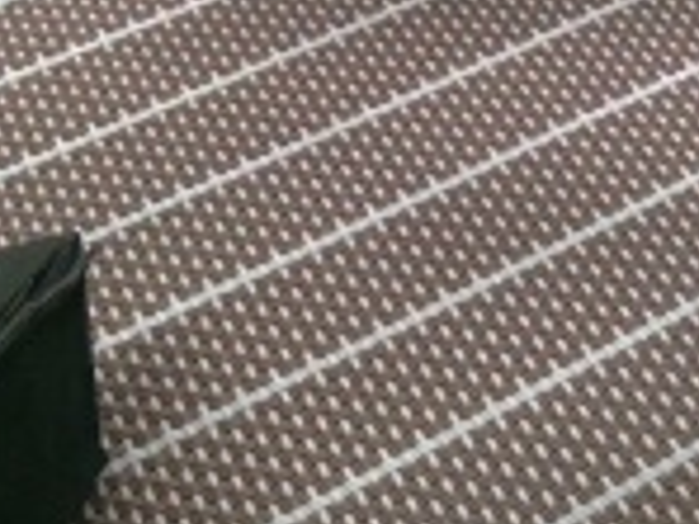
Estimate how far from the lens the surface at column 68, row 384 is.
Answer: 8.5 cm, roughly.
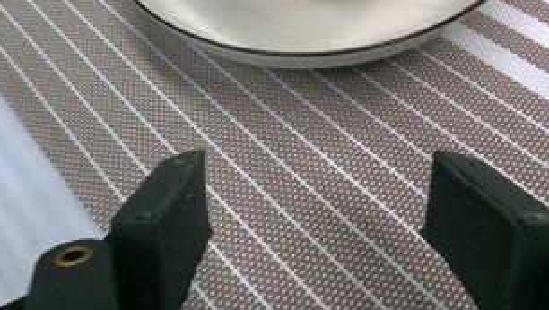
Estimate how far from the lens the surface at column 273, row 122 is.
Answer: 15.5 cm, roughly.
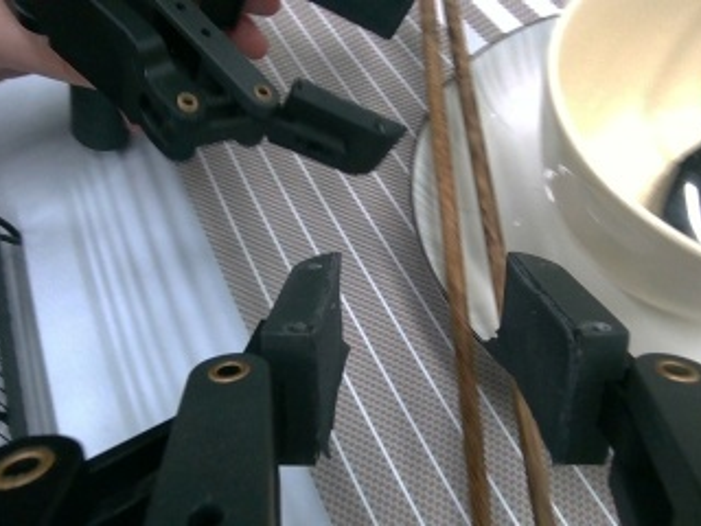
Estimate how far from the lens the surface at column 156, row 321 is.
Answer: 19.2 cm, roughly.
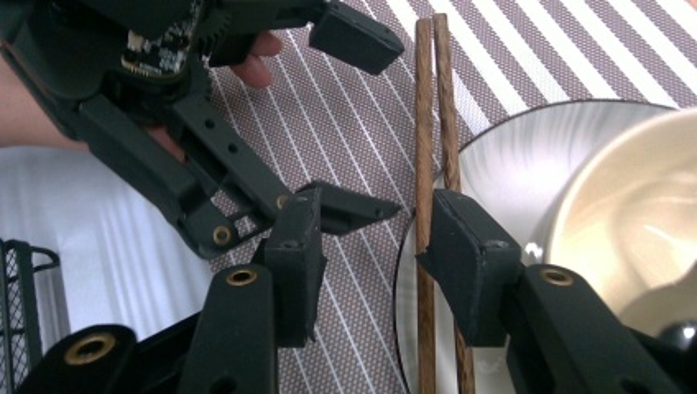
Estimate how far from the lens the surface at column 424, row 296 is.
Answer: 12.3 cm, roughly.
